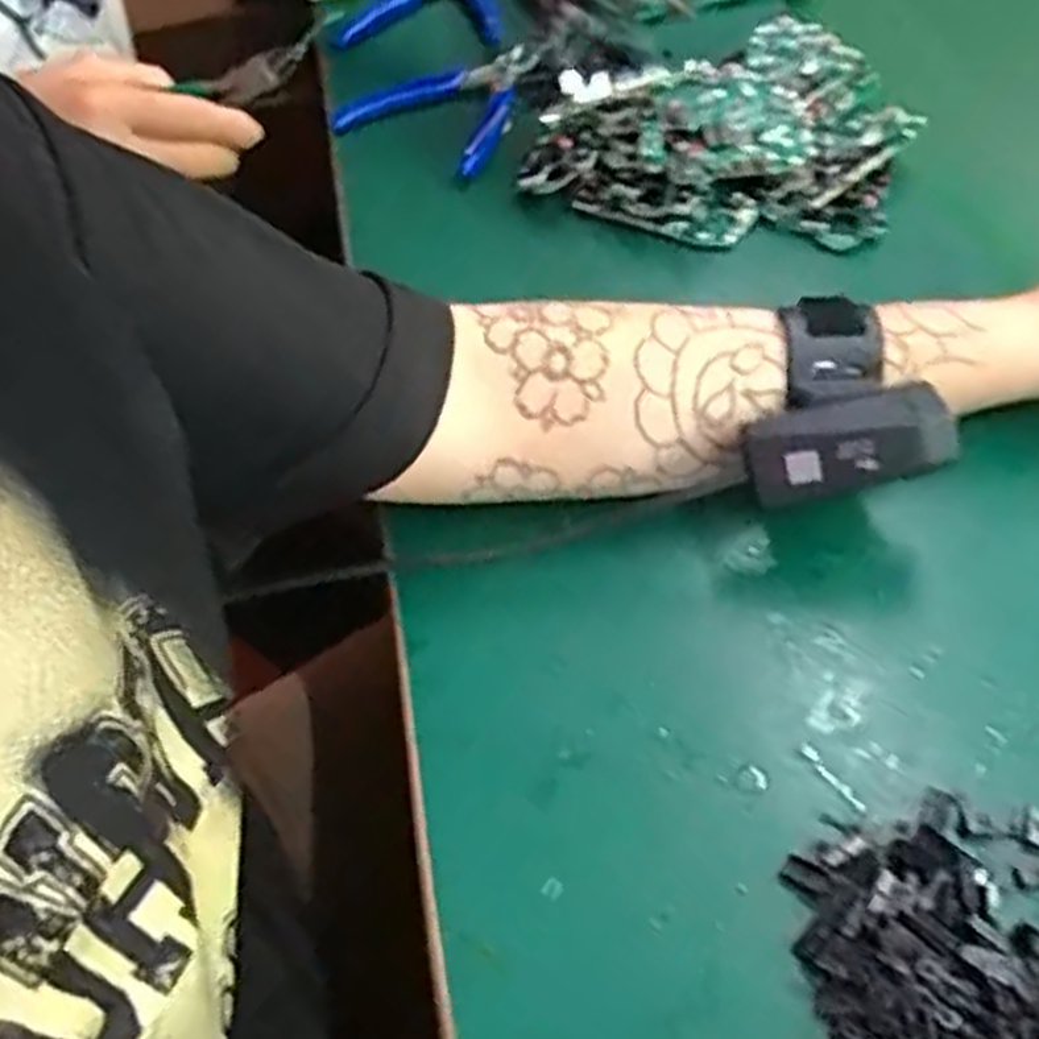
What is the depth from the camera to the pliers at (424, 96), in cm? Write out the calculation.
Edges: (331, 129), (543, 60)
Physical span parallel to the image plane: about 13.3 cm
Apparent span = sqrt((543 - 331)^2 + (129 - 60)^2) = 223 px
Focal length: about 1040 px
Depth = focal length * physical span / apparent span = 1040 * 13.3 / 223 = 62.0 cm
